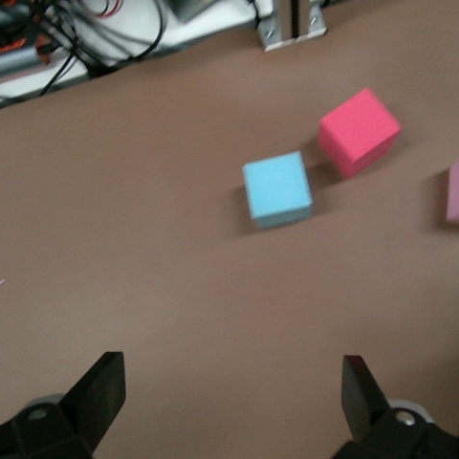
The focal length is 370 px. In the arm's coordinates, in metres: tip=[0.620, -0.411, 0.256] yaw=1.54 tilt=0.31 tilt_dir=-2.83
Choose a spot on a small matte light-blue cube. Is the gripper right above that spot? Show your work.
Small matte light-blue cube: at (276, 181)
Going straight down, the gripper lands at: (274, 336)
Error right in the image ≈ 0.011 m
Error up in the image ≈ 0.159 m
Image right, in the arm's axes = (cos(yaw), sin(yaw)) = (cos(1.54), sin(1.54)) = (0.031, 1.000)
Image up, in the arm's axes = (-sin(yaw), cos(yaw)) = (-1.000, 0.031)
Move = error right · image right + error up · image up = 0.011 · (0.031, 1.000) + 0.159 · (-1.000, 0.031) = (-0.159, 0.016) m
Target = tip + move = (0.620, -0.411) + (-0.159, 0.016) = (0.461, -0.395) m
Distance to move = √((-0.159)² + 0.016²) = 0.160 m
Lined up (within 0.02 m)? 0.160 ≥ 0.02, so no
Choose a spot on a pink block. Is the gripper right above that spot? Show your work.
Pink block: at (360, 131)
Going straight down, the gripper lands at: (274, 336)
Error right in the image ≈ 0.100 m
Error up in the image ≈ 0.209 m
Image right, in the arm's axes = (cos(yaw), sin(yaw)) = (cos(1.54), sin(1.54)) = (0.031, 1.000)
Image up, in the arm's axes = (-sin(yaw), cos(yaw)) = (-1.000, 0.031)
Move = error right · image right + error up · image up = 0.100 · (0.031, 1.000) + 0.209 · (-1.000, 0.031) = (-0.206, 0.106) m
Target = tip + move = (0.620, -0.411) + (-0.206, 0.106) = (0.414, -0.305) m
Distance to move = √((-0.206)² + 0.106²) = 0.232 m
Lined up (within 0.02 m)? 0.232 ≥ 0.02, so no
